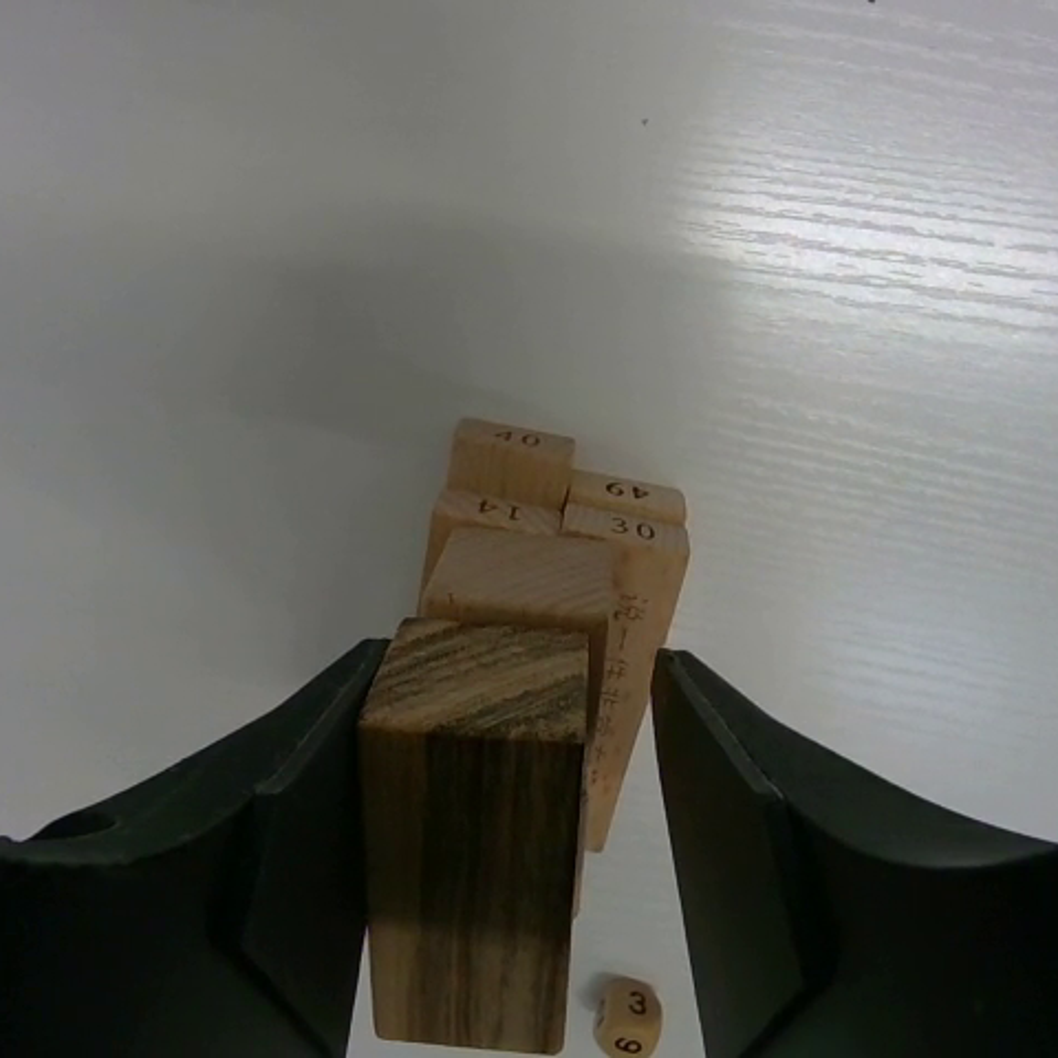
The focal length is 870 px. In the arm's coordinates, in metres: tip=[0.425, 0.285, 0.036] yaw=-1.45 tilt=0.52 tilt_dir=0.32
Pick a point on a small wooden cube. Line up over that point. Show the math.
Small wooden cube: pixel (629, 1019)
Spot straight below the gripper: (517, 665)
Error right in the picture ~ 0.023 m
Error up in the picture ~ -0.132 m
Picture right, in the arm's axes = (cos(yaw), sin(yaw)) = (cos(-1.45), sin(-1.45)) = (0.121, -0.993)
Picture up, in the arm's axes = (-sin(yaw), cos(yaw)) = (0.993, 0.121)
Move = error right * picture right + error up * picture up = 0.023 * (0.121, -0.993) + (-0.132) * (0.993, 0.121) = (-0.128, -0.039) m
New position = tip + move = (0.425, 0.285) + (-0.128, -0.039) = (0.297, 0.246) m
Length of the move = sqrt((-0.128)**2 + (-0.039)**2) = 0.134 m
Already lined up (within 0.02 m)? 0.134 >= 0.02, so no
